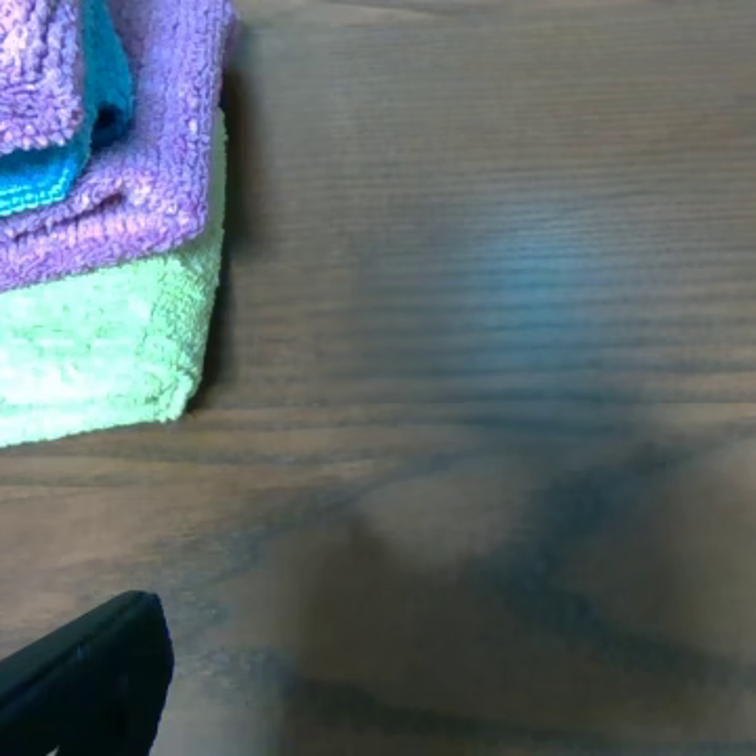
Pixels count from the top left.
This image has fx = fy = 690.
| the purple cloth seen at x=131, y=213 left-right relation to gripper | Left. |
| the purple cloth seen at x=131, y=213 ahead of fingertips along the tool axis | 101 mm. |
